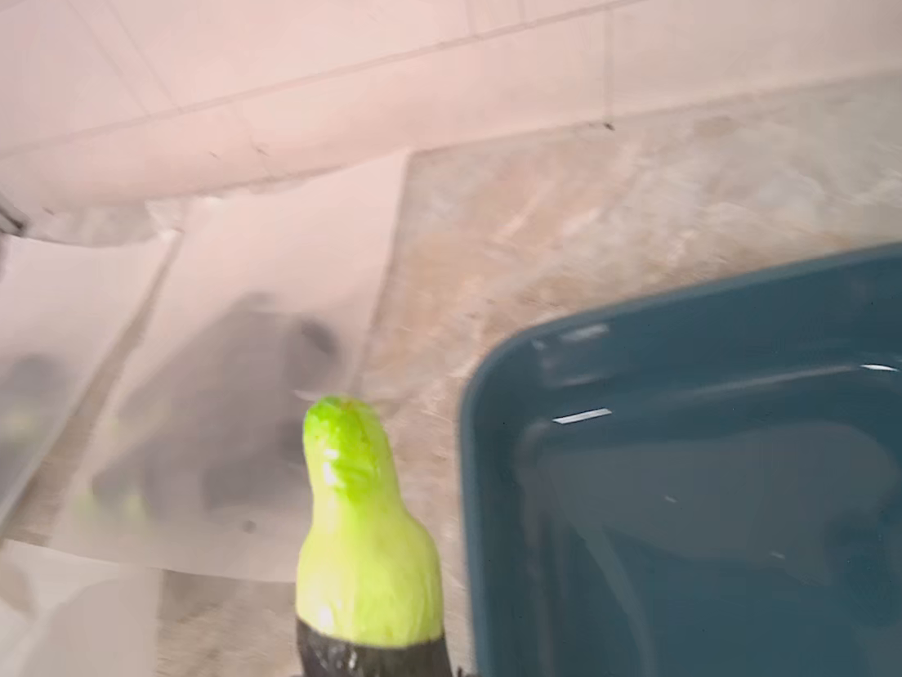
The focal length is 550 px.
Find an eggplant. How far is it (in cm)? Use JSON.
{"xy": [370, 594], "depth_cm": 7.8}
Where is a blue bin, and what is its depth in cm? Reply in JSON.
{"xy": [828, 488], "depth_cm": 27.1}
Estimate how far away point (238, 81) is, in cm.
49.1
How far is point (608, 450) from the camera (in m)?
0.319
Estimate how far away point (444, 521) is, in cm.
33.6
